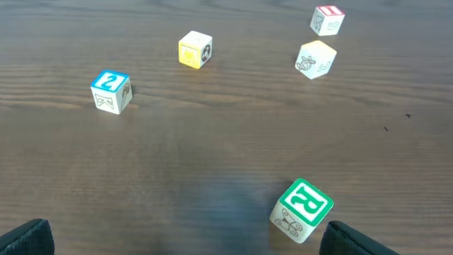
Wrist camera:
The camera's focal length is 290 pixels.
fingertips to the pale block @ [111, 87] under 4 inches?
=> no
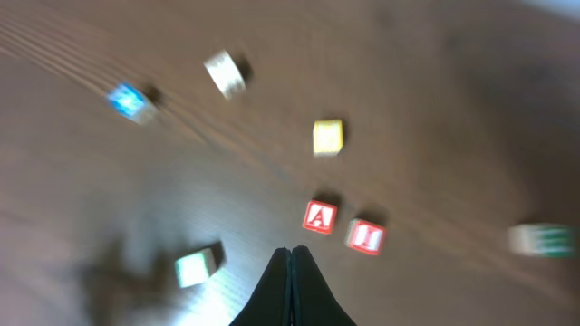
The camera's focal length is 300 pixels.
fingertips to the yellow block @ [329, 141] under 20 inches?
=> yes
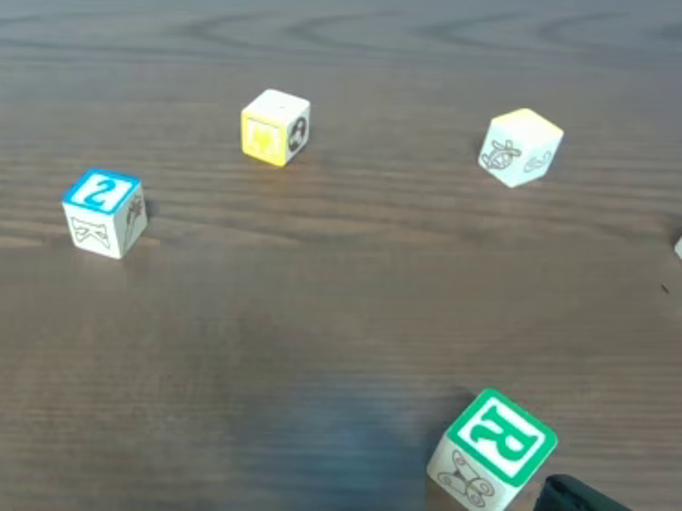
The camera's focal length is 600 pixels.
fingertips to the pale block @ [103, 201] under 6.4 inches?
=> no
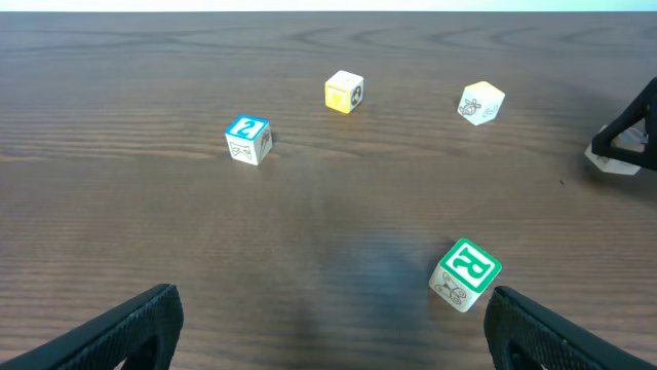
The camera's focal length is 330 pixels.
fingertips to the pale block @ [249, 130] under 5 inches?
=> no
